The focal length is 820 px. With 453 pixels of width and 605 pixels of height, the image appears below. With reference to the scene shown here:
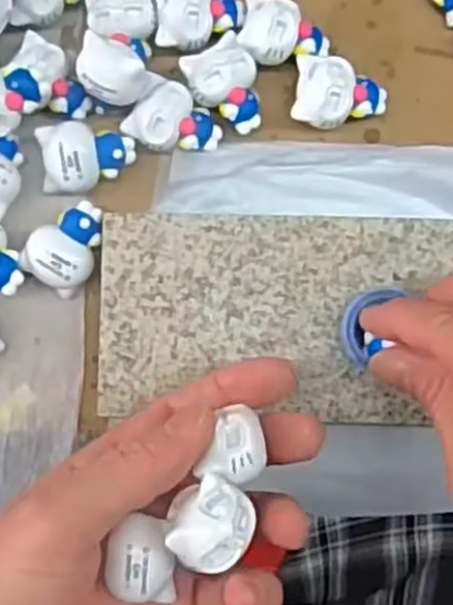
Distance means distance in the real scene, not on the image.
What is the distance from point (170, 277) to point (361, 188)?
0.269ft

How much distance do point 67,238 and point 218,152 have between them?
66mm

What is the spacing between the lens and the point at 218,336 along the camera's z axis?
296 millimetres

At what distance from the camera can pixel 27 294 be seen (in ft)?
1.019

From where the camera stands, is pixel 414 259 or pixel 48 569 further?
pixel 414 259

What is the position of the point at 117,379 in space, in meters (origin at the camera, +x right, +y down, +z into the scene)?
(-0.039, 0.028, 0.294)

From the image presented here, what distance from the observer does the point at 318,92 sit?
30.7 centimetres

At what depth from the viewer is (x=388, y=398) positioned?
29.7cm

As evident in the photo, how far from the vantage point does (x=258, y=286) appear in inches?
11.76

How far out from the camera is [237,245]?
0.983ft

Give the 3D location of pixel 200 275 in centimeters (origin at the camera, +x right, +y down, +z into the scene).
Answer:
(-1.0, -1.0, 29.8)

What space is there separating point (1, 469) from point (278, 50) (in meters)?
0.189

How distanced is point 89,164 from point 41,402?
9.2cm

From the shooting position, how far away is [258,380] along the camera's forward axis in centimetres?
26.5

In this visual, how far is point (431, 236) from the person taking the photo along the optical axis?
30.3cm

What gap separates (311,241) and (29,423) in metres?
0.125

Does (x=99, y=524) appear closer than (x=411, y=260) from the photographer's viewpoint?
Yes

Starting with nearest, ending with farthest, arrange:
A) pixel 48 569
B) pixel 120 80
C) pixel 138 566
pixel 48 569 → pixel 138 566 → pixel 120 80

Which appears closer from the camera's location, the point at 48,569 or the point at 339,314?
the point at 48,569

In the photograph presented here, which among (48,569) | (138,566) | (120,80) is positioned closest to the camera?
(48,569)

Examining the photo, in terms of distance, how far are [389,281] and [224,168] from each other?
7.3 centimetres

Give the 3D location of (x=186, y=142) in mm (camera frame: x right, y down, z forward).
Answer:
(-15, -60, 308)

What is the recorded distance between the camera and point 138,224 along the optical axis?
29.9cm
